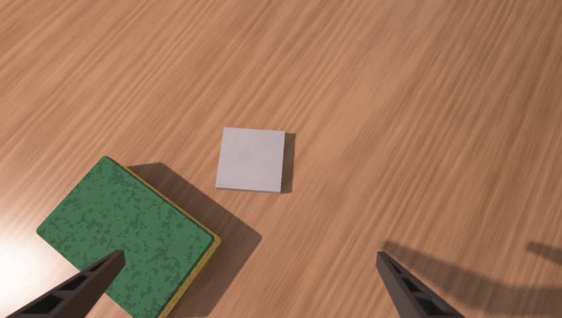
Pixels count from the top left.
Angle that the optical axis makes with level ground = 72°
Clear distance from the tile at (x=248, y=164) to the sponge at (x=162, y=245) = 2.8 cm
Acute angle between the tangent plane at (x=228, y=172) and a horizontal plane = 0°
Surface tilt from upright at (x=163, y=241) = 90°
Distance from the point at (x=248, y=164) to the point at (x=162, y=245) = 8.4 cm
